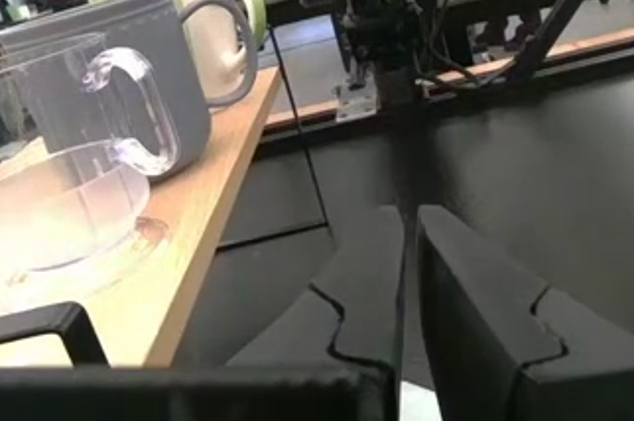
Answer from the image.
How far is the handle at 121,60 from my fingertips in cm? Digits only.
14.3

